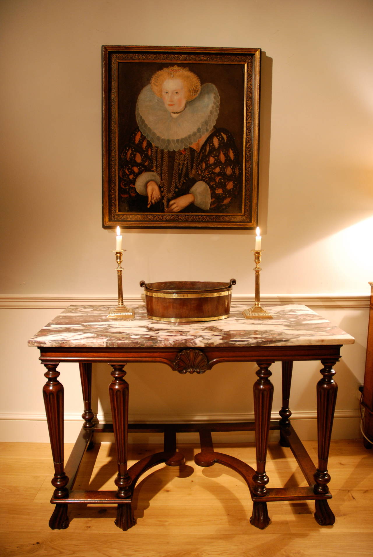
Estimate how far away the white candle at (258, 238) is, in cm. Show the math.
Endpoints: (258, 226), (257, 250)
Real span ≈ 11.3 cm
Apparent span = sqrt((258 - 257)^2 + (250 - 226)^2) = 24 px
Focal length ≈ 380 px
Depth = focal length * real span / apparent span = 380 * 11.3 / 24 = 178.9 cm
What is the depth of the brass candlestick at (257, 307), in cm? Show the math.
Endpoints: (255, 250), (266, 319)
Real span ≈ 33.3 cm
Apparent span = sqrt((266 - 255)^2 + (319 - 250)^2) = 70 px
Depth = focal length * real span / apparent span = 380 * 33.3 / 70 = 180.8 cm
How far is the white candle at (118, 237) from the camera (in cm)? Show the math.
Endpoints: (118, 226), (118, 251)
Real span ≈ 11.8 cm
Apparent span = 251 - 226 = 25 px
Depth = focal length * real span / apparent span = 380 * 11.8 / 25 = 179.4 cm
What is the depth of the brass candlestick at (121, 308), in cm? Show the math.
Endpoints: (121, 250), (121, 319)
Real span ≈ 33.0 cm
Apparent span = 319 - 250 = 69 px
Depth = focal length * real span / apparent span = 380 * 33.0 / 69 = 181.7 cm
